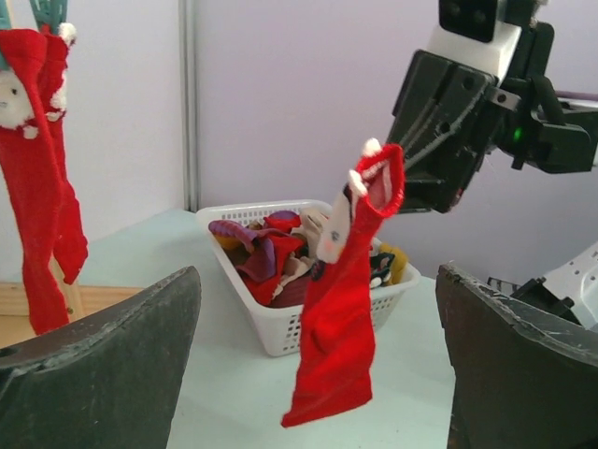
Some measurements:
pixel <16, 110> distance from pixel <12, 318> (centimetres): 44
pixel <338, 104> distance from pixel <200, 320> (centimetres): 50
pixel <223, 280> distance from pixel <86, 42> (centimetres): 47
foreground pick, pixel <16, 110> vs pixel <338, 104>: pixel <16, 110>
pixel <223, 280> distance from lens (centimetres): 72
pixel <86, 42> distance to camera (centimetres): 70
